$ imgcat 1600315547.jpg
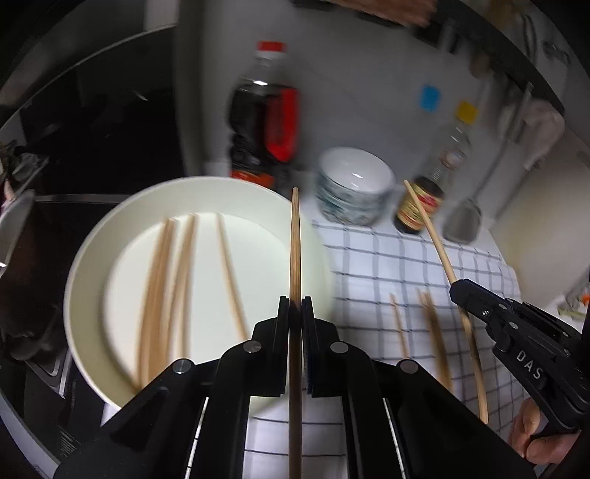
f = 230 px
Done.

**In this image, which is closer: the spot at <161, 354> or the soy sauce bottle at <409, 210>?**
The spot at <161, 354>.

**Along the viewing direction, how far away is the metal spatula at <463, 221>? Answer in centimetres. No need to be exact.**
34 centimeters.

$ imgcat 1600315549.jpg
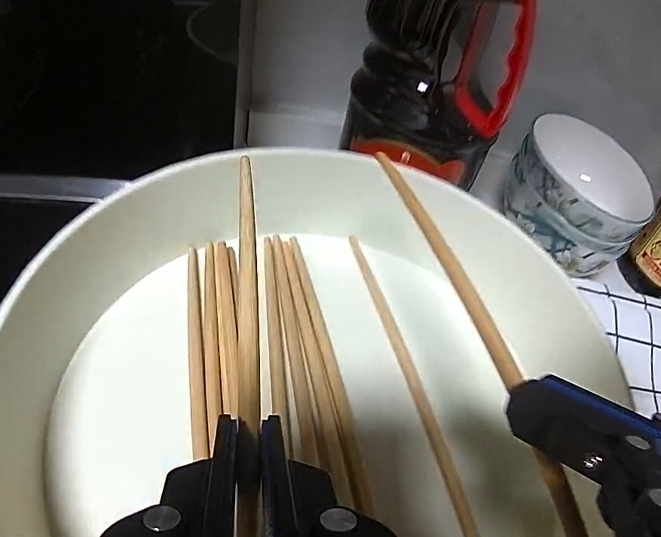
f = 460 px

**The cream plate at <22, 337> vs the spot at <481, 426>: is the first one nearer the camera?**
Yes.

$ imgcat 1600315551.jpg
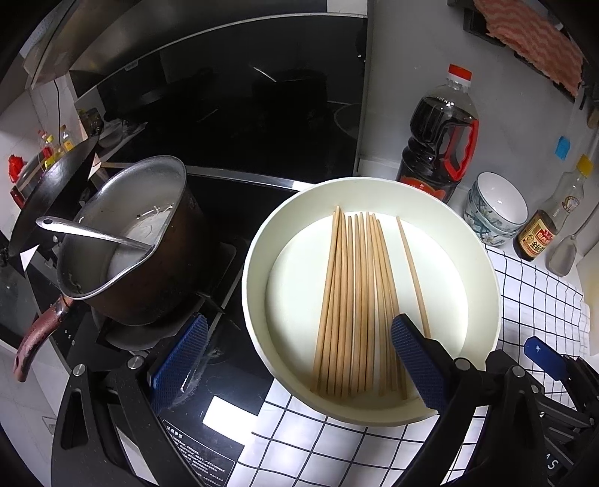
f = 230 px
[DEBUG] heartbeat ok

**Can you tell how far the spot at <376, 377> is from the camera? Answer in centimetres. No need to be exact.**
20 centimeters.

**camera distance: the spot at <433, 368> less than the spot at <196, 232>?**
Yes.

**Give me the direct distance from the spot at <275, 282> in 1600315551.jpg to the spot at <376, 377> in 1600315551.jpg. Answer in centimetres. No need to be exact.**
16 centimeters.

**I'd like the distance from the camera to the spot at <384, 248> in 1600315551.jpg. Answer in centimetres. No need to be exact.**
29 centimeters.

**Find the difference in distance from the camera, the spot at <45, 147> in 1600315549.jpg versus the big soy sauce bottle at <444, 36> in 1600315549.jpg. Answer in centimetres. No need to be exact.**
6 centimeters.

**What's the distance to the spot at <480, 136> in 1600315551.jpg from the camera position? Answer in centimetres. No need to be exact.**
26 centimeters.

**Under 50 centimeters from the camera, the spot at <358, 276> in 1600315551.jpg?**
Yes.

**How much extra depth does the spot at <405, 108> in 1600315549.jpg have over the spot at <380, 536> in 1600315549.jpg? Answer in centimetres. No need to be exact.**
18 centimeters.

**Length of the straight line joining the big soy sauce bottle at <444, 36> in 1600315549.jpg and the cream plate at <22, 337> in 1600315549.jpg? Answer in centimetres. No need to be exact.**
25 centimeters.

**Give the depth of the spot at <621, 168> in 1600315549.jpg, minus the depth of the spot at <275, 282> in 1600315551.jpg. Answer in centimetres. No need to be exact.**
5 centimeters.

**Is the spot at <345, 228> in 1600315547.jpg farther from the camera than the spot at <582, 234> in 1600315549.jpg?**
Yes.

